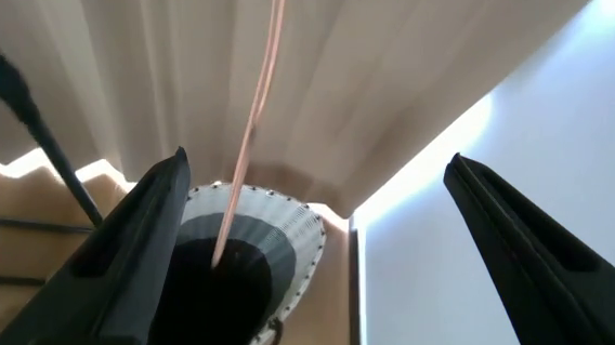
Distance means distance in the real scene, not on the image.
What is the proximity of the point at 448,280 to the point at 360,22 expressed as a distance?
55.7 centimetres

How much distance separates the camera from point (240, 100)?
837mm

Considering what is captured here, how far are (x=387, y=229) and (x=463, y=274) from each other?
0.934 ft

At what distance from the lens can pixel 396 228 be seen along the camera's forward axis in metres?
0.94

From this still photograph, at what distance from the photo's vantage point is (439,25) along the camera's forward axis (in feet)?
2.15

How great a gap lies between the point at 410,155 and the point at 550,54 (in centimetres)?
33.2

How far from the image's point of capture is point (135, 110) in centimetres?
84.9

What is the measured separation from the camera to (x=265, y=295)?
3.123 feet

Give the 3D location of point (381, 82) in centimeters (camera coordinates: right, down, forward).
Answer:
(16.5, -20.0, 79.9)

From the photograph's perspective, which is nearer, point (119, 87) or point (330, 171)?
point (119, 87)

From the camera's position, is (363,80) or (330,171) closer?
(363,80)

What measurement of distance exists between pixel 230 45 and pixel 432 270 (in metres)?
0.65

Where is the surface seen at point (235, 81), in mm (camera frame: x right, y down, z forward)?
(-159, -200, 778)

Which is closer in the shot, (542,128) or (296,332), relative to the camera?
(542,128)

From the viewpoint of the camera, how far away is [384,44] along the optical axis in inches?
27.60

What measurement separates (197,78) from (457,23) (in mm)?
525

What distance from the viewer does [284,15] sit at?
621 millimetres

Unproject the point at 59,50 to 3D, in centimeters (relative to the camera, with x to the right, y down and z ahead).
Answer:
(-47.6, -23.4, 65.7)

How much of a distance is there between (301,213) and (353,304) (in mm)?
473

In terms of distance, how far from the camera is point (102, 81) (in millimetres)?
760

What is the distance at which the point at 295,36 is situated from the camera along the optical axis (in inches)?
26.39
